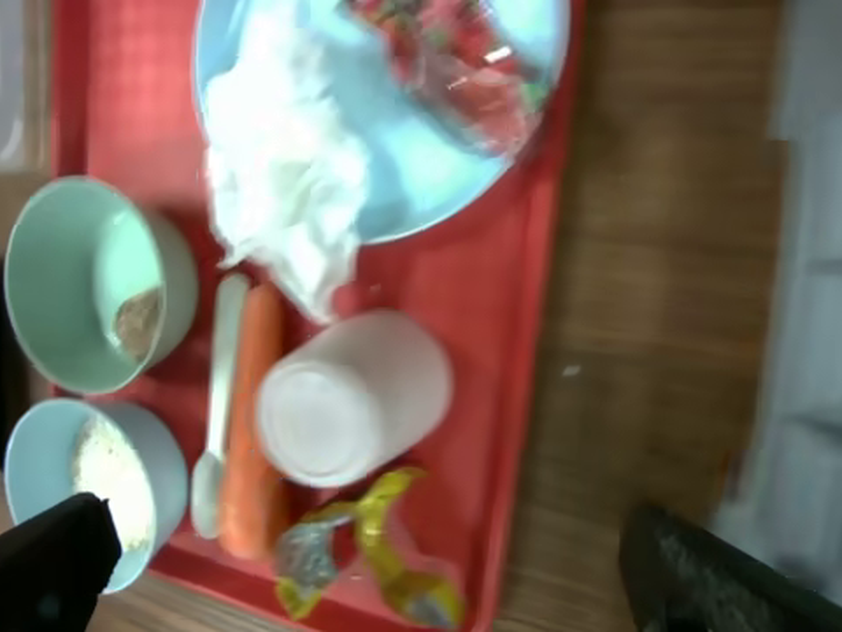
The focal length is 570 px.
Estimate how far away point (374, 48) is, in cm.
28.0
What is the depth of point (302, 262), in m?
0.26
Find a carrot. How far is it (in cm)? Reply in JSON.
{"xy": [251, 501], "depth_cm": 30.6}
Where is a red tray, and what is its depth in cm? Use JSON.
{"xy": [458, 274], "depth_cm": 28.2}
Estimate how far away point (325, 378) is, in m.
0.22
